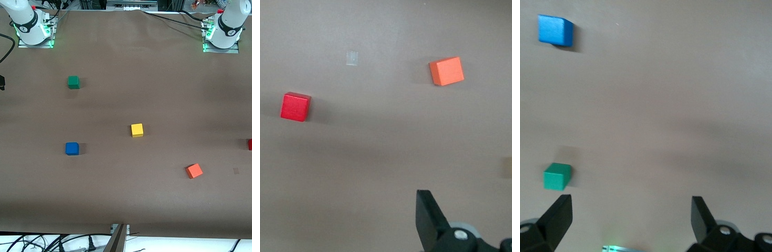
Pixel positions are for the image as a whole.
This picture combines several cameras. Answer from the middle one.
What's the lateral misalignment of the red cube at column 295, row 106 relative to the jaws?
Left: 111 mm

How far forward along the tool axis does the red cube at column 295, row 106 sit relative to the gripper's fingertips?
379 mm

